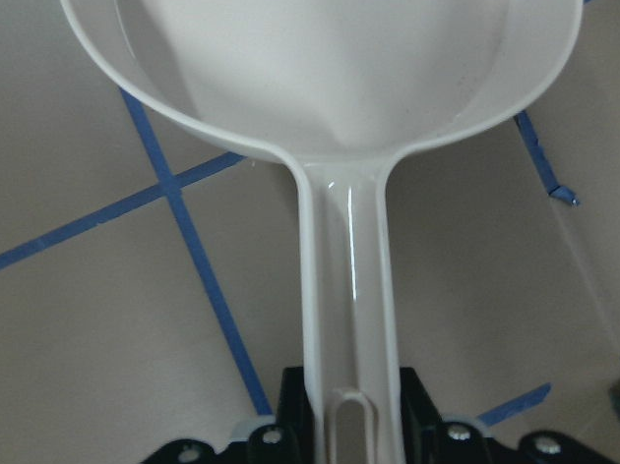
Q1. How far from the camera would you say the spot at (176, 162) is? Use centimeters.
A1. That's 32.1 cm.

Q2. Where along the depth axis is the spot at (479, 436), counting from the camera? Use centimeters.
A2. The depth is 11.1 cm.

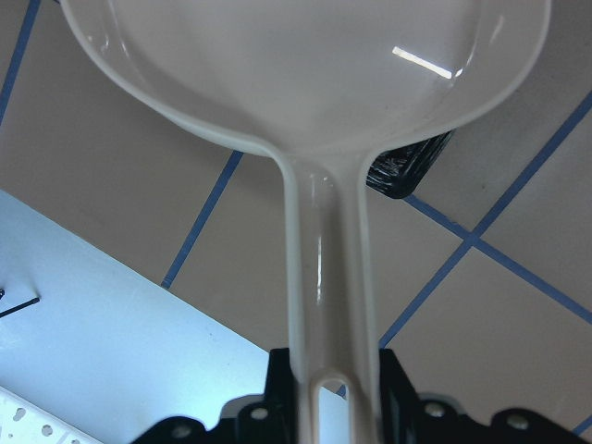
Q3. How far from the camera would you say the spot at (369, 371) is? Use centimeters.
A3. That's 14.1 cm.

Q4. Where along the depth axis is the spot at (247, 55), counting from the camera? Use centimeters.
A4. The depth is 22.5 cm.

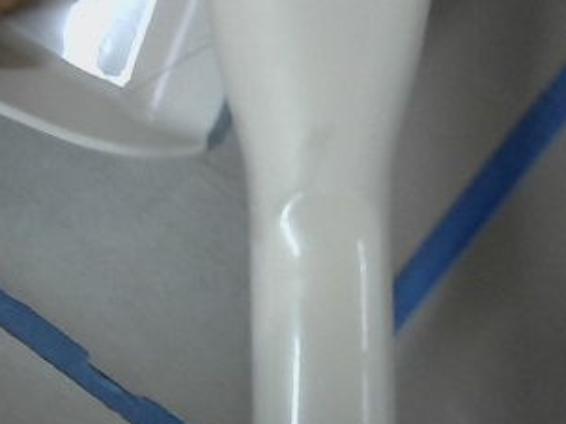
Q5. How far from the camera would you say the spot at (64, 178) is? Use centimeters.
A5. That's 29.0 cm.

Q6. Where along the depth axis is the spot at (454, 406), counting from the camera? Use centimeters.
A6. The depth is 29.4 cm.

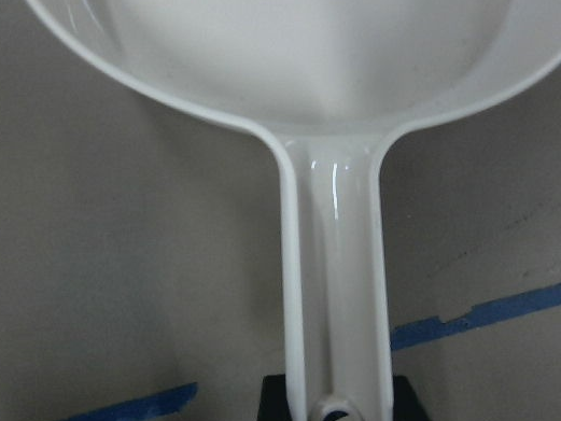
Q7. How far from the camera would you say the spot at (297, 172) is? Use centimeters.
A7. That's 15.4 cm.

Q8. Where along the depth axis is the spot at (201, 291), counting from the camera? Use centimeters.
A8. The depth is 21.2 cm.

